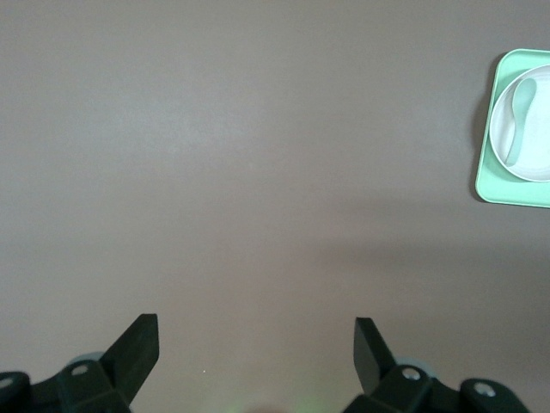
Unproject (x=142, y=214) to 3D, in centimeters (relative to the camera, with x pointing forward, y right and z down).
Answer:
(63.9, -26.1, 0.9)

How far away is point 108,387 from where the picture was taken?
99 millimetres

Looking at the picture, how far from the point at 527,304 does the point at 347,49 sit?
0.591 meters

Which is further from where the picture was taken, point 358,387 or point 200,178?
point 358,387

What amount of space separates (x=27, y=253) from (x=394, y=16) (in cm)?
82.3

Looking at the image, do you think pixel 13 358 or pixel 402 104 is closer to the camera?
pixel 402 104

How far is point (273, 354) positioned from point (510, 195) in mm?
545

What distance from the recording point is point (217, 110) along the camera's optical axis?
23.90 inches

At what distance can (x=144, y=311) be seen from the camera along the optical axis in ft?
2.192

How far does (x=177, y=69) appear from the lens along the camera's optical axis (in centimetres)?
59.9

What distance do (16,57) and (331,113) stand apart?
1.910 ft

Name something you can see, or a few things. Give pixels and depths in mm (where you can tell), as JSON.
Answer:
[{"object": "tray", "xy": [491, 184], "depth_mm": 604}, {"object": "plate", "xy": [540, 138]}, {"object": "spoon", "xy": [517, 116], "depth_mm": 570}]

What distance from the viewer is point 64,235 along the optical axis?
0.650 meters

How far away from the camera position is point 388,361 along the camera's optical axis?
0.379ft

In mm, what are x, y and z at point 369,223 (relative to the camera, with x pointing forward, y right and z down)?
(628, 174, 25)

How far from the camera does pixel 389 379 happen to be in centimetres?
10.6

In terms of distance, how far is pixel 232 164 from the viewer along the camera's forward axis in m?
0.620
